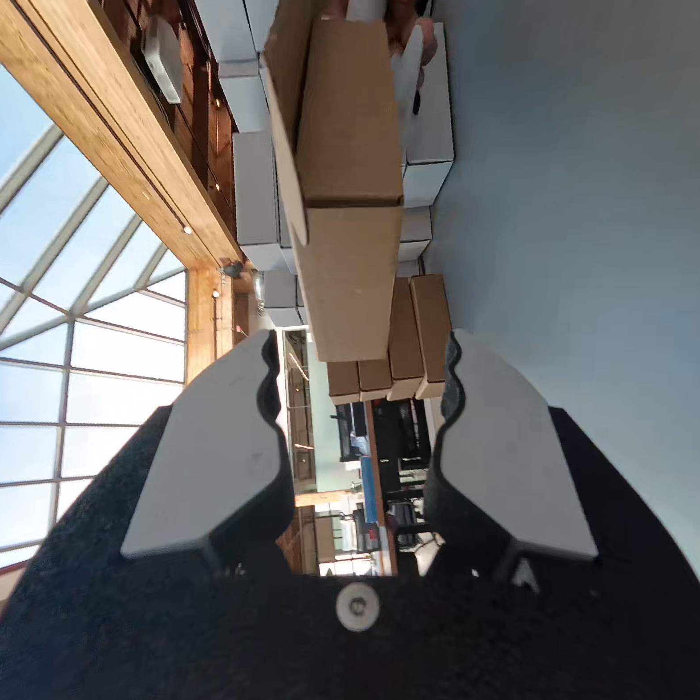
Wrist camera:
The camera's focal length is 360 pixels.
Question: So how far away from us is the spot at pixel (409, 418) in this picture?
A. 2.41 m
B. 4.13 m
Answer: A.

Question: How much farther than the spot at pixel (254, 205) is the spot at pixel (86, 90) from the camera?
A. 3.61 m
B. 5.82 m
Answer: A.

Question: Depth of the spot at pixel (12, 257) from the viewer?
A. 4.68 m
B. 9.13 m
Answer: A.

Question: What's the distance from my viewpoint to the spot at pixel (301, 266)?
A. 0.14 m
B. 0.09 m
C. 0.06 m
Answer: A.

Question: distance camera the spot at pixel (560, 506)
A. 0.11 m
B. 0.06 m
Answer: B.

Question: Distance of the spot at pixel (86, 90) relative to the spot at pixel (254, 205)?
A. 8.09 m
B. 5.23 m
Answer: B.

